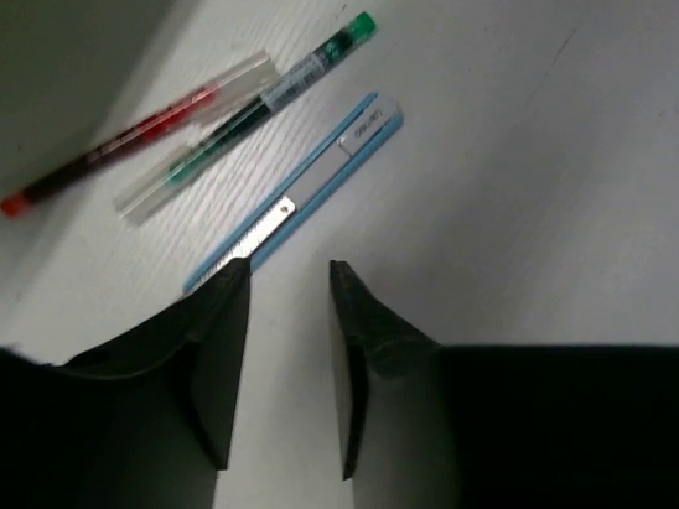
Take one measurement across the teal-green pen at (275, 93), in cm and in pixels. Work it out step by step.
Physical span ≈ 14.2 cm
Opposite edges: (124, 215), (371, 18)
Apparent span = √((371 - 124)² + (215 - 18)²) = 316 px
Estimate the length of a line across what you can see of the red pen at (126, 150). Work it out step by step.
Physical span ≈ 14.1 cm
Opposite edges: (10, 217), (273, 66)
Apparent span = √((273 - 10)² + (217 - 66)²) = 303 px
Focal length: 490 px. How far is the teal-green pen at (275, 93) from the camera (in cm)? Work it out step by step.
Depth = focal length × physical span / apparent span = 490 × 14.2 / 316 = 22.0 cm
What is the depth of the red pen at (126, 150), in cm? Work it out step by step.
Depth = focal length × physical span / apparent span = 490 × 14.1 / 303 = 22.8 cm
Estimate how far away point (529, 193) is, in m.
0.213
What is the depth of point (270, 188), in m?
0.220
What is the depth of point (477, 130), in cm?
21.4
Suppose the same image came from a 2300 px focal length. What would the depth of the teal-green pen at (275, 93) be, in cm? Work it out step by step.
Depth = focal length × physical span / apparent span = 2300 × 14.2 / 316 = 103.4 cm
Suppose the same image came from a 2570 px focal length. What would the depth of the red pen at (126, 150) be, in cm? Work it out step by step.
Depth = focal length × physical span / apparent span = 2570 × 14.1 / 303 = 119.6 cm
